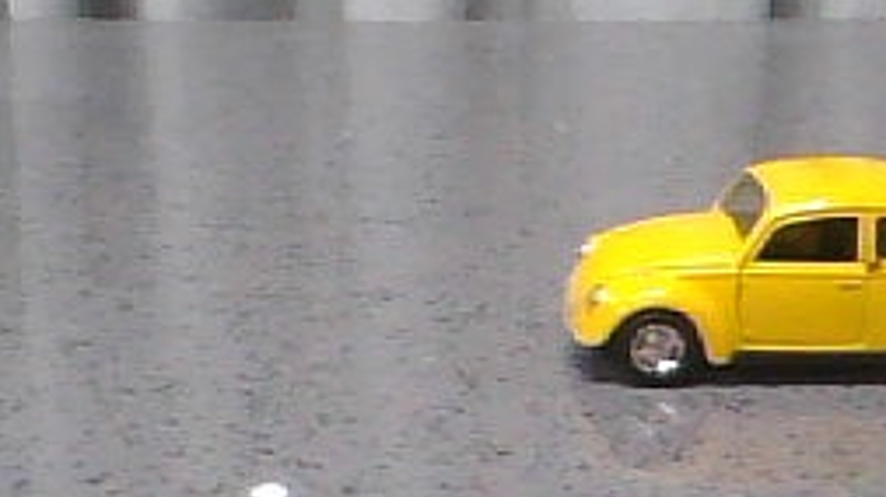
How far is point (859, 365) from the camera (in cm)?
36.0
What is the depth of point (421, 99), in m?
0.765
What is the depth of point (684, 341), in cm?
35.6
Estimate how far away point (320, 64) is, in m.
0.867
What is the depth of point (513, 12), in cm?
82.8
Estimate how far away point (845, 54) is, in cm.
75.4
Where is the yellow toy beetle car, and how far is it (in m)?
(835, 250), 0.354 m
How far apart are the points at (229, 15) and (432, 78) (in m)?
0.100
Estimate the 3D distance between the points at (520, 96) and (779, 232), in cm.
50.7
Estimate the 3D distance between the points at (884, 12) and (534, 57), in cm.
16.4
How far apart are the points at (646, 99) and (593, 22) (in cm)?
4.2
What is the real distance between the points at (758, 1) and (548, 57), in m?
0.100
